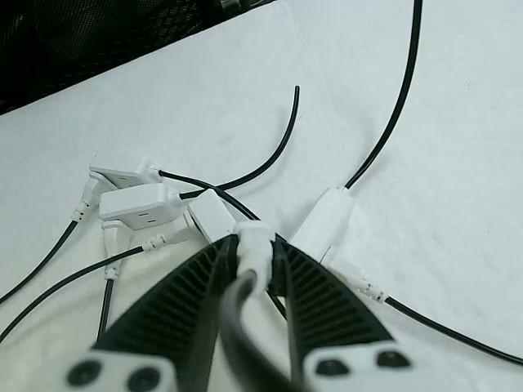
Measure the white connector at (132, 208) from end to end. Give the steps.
Real size: about 5.2 cm
Opposite edges: (100, 215), (179, 199)
Size in the image = sqrt((179 - 100)^2 + (215 - 199)^2) = 81 px
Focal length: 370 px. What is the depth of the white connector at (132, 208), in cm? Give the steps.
Depth = focal length * real size / size in the image = 370 * 5.2 / 81 = 23.8 cm
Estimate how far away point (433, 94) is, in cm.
26.0
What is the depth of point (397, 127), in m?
0.255
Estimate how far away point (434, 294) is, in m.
0.198
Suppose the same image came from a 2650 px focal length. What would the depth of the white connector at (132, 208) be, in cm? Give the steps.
Depth = focal length * real size / size in the image = 2650 * 5.2 / 81 = 170.1 cm
